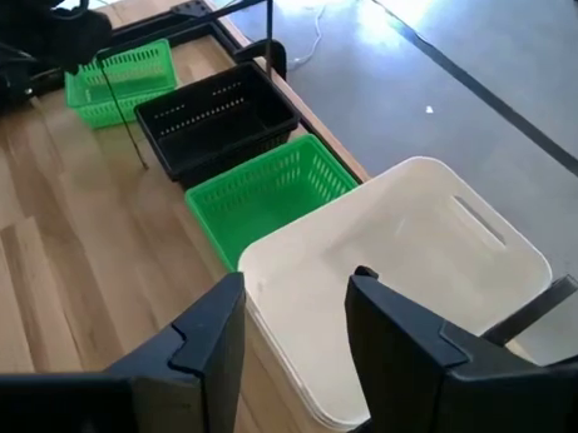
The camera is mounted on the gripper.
<question>If you want to line up with the green basket located at 258,197, is it a left or a right move?</question>
<answer>left</answer>
<question>Compute the depth of the green basket located at 258,197 in camera coordinates.</question>
<answer>~46 centimetres</answer>
